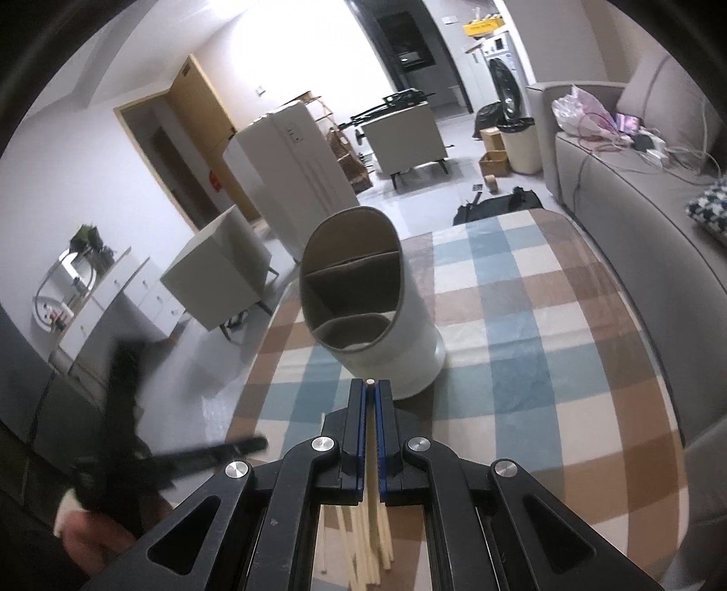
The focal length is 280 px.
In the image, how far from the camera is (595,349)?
0.230 metres

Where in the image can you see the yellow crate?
[482, 24]

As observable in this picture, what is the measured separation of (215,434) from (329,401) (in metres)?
0.825

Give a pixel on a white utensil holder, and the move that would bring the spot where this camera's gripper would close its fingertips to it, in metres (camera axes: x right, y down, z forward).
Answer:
(385,327), offset (0.011, -0.027, 0.106)

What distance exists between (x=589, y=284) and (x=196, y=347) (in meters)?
1.770

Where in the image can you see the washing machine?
(500,74)

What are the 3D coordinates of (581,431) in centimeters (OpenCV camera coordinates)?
(19.6, 10.8, 18.9)

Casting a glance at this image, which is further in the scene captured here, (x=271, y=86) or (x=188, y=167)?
(x=188, y=167)

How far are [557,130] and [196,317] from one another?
169.4 centimetres

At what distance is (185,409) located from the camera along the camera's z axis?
106.0 centimetres

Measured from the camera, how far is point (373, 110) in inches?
56.92

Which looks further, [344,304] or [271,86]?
[271,86]

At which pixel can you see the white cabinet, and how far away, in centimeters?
(290, 168), 86.1 centimeters

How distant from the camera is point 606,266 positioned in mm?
627

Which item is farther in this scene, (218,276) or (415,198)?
(415,198)

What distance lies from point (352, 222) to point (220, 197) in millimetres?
3623

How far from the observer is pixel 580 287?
11.31 inches

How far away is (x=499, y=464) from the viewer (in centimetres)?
6.6

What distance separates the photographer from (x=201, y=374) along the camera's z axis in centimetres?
119.4

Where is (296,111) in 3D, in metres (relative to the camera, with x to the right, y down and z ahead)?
(-0.267, -0.725, 0.769)

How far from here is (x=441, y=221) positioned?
1.202 m

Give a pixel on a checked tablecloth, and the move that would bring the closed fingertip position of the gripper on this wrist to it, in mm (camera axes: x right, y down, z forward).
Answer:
[545, 318], offset (206, -34, 158)
